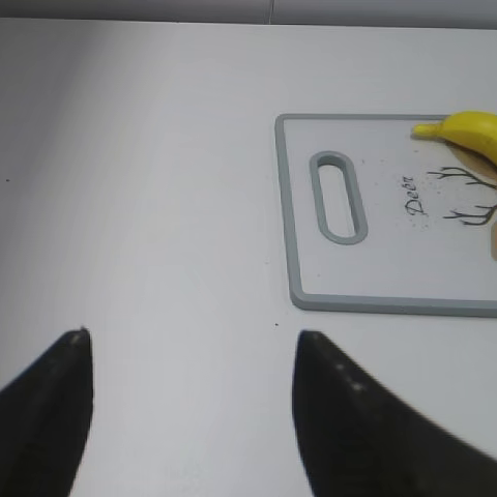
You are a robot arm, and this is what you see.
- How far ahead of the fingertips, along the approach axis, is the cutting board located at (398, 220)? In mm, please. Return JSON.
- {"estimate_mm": 309}
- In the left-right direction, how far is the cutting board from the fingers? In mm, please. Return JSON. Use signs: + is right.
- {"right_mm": 178}
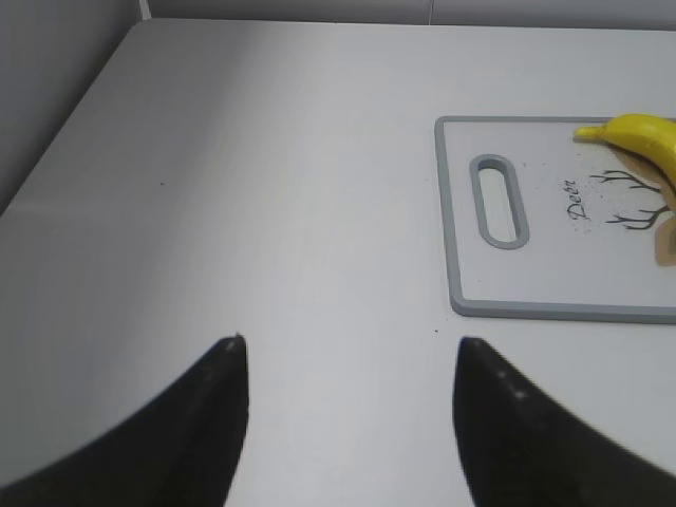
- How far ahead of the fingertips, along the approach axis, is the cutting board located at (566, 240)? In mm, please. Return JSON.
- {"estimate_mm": 295}
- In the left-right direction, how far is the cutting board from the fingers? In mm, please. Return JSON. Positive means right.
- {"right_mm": 179}
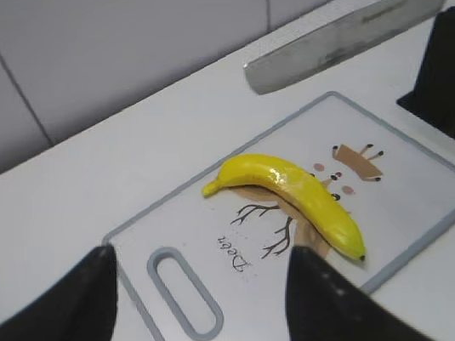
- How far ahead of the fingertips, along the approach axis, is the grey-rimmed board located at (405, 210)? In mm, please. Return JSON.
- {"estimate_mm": 303}
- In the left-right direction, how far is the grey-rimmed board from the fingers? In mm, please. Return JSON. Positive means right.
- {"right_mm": 222}
